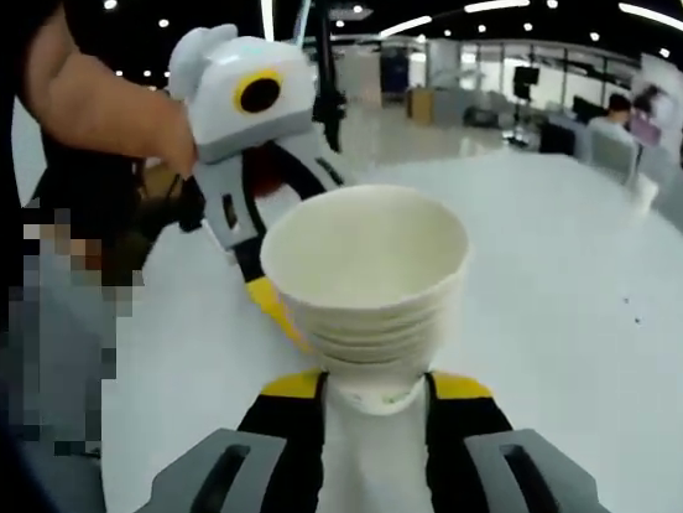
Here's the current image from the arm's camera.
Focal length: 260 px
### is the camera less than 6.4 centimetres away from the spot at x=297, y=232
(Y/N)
N

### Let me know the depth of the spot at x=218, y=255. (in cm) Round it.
Roughly 34 centimetres

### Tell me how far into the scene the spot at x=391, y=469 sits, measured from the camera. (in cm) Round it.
Roughly 12 centimetres

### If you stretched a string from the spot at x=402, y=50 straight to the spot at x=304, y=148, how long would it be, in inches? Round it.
Roughly 240 inches

